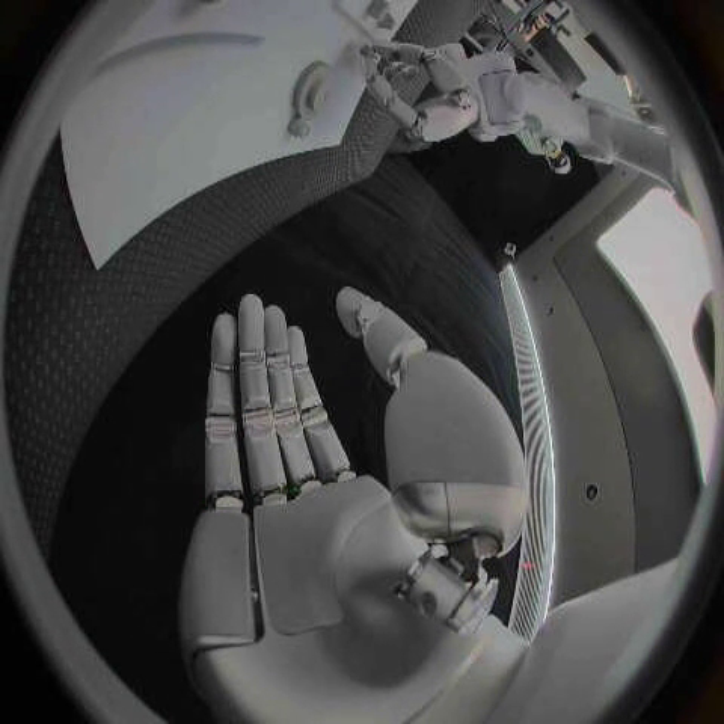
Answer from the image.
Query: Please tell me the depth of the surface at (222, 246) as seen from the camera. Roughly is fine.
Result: It's about 22 centimeters away.
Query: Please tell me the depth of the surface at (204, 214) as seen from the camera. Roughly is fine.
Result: It's about 16 centimeters away.
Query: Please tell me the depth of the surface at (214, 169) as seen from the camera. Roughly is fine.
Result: It's about 13 centimeters away.
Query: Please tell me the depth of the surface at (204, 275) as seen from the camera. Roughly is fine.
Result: It's about 22 centimeters away.
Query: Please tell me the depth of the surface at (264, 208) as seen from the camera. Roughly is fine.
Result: It's about 26 centimeters away.
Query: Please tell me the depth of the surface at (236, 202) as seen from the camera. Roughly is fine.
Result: It's about 19 centimeters away.
